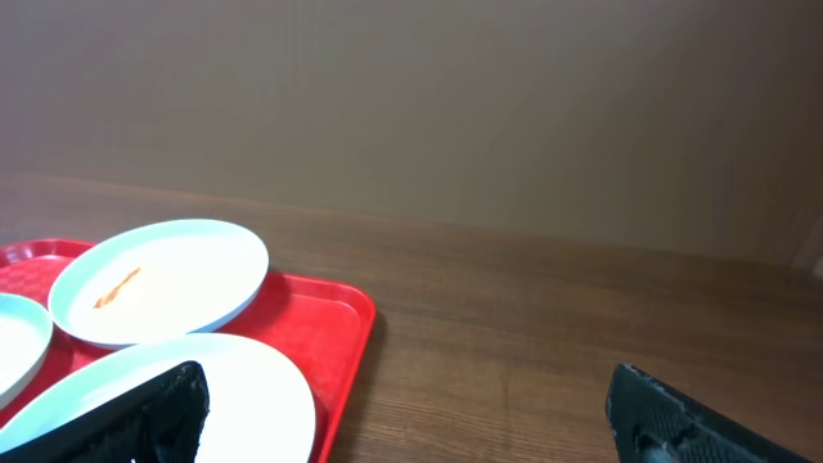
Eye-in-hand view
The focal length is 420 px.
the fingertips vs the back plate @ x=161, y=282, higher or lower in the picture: lower
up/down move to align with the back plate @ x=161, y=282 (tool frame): 147 mm down
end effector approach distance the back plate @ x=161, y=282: 280 mm
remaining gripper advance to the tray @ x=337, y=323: 249 mm
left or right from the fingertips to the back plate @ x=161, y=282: left
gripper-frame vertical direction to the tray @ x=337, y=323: down
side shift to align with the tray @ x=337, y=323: 68 mm left
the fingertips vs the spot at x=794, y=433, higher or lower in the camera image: higher
